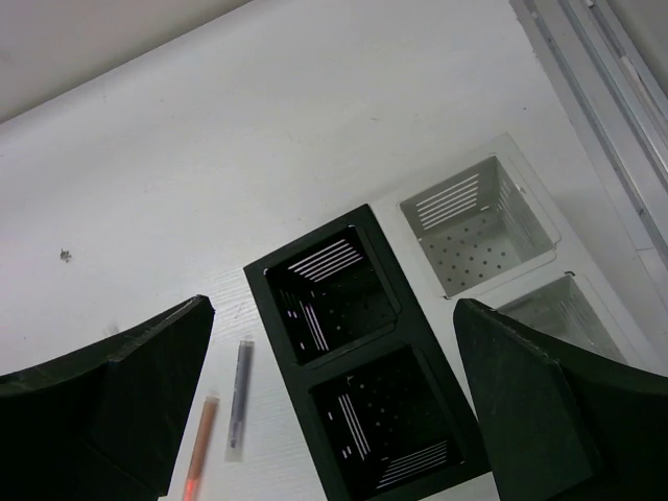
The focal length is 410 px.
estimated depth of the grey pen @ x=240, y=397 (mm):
423
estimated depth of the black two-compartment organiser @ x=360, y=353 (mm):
274
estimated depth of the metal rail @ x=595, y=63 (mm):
419
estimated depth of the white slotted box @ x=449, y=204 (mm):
330
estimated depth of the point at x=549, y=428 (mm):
82
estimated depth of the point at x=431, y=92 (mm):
443
